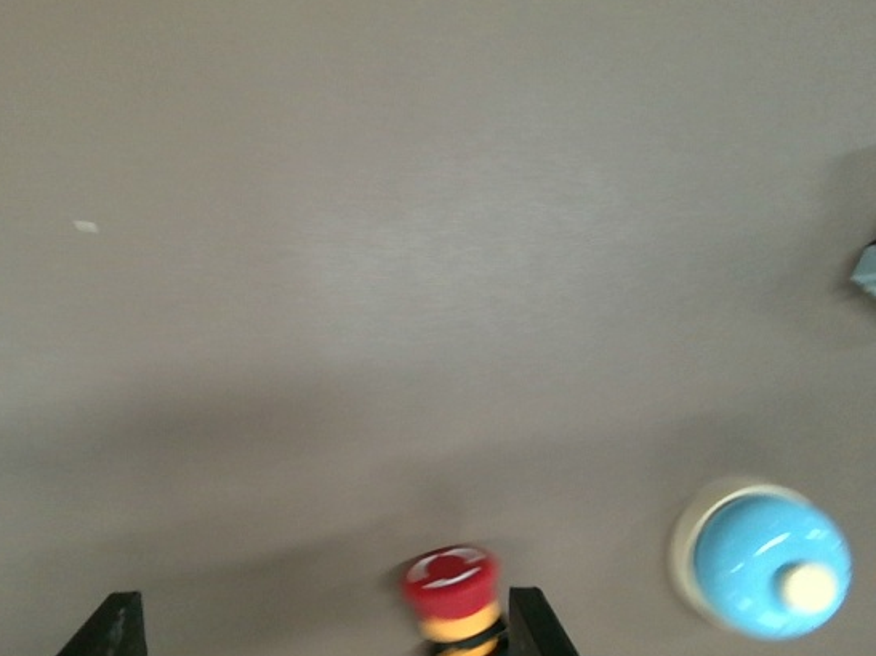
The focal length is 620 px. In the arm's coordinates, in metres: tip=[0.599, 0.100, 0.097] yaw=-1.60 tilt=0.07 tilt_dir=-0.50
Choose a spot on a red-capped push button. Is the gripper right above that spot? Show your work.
Red-capped push button: at (457, 607)
Where the gripper would land: (331, 503)
Error right in the picture ≈ 0.048 m
Error up in the picture ≈ -0.034 m
Picture right, in the arm's axes = (cos(yaw), sin(yaw)) = (cos(-1.60), sin(-1.60)) = (-0.029, -1.000)
Picture up, in the arm's axes = (-sin(yaw), cos(yaw)) = (1.000, -0.029)
Move = error right × picture right + error up × picture up = 0.048 × (-0.029, -1.000) + (-0.034) × (1.000, -0.029) = (-0.035, -0.047) m
Target = tip + move = (0.599, 0.100) + (-0.035, -0.047) = (0.564, 0.053) m
Distance to move = √((-0.035)² + (-0.047)²) = 0.059 m
Lined up (within 0.02 m)? 0.059 ≥ 0.02, so no
